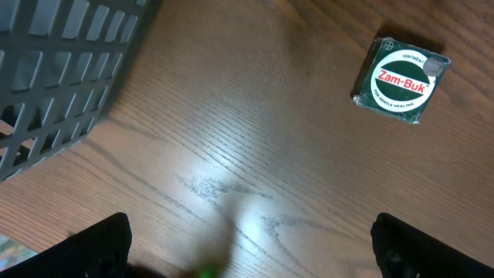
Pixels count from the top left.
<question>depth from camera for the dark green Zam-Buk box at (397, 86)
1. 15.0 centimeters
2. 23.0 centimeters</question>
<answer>2. 23.0 centimeters</answer>
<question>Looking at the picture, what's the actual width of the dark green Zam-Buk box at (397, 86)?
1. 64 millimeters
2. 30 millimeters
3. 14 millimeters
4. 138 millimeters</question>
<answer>1. 64 millimeters</answer>
